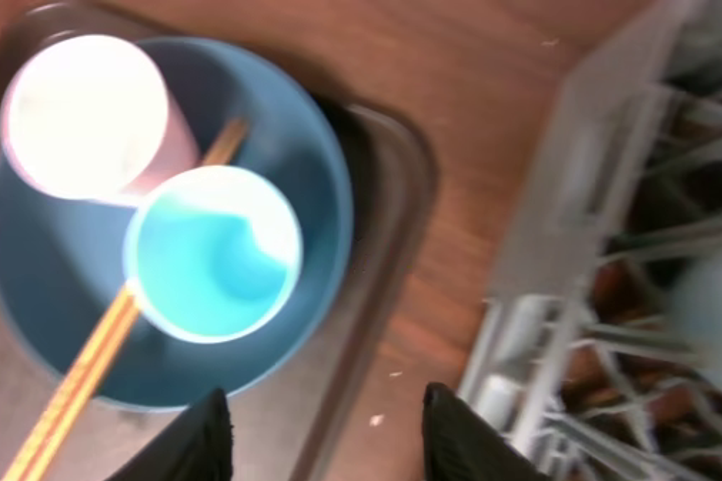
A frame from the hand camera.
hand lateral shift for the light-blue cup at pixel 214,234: left 6.1 cm
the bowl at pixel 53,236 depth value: 28.6 cm
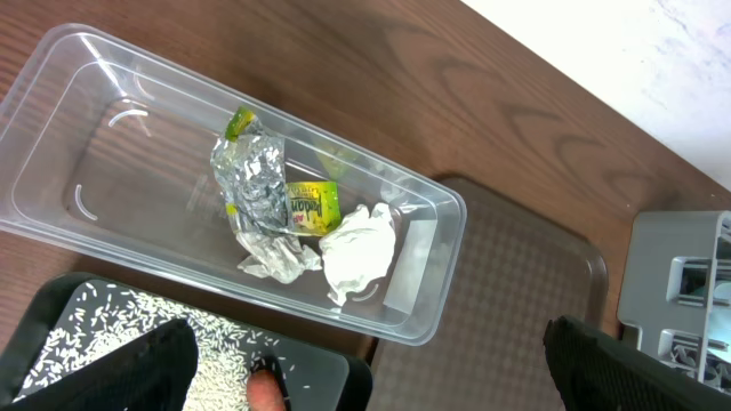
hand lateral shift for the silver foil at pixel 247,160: left 8.9 cm
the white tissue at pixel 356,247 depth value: 35.2 cm
